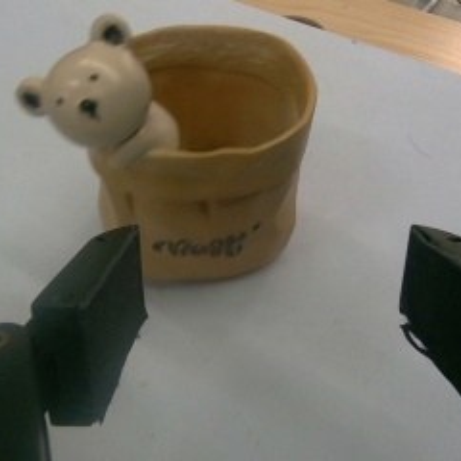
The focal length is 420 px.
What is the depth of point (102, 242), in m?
0.091
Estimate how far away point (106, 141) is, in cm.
11.3
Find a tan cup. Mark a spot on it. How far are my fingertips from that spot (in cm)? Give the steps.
Where the fingertips would meet: pixel (268, 254), depth ≈ 11.2 cm
Tan cup: pixel (206, 194), depth ≈ 12.9 cm
Ahead = object depth - fingertip depth = 12.9 - 11.2 = 1.7 cm
Right of the fingertips ≈ -1.8 cm
Down from the fingertips ≈ -1.7 cm
Total distance = √(ahead² + right² + down²) = √(1.7² + (-1.8)² + (-1.7)²) = 3.0 cm
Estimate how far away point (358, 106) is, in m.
0.241
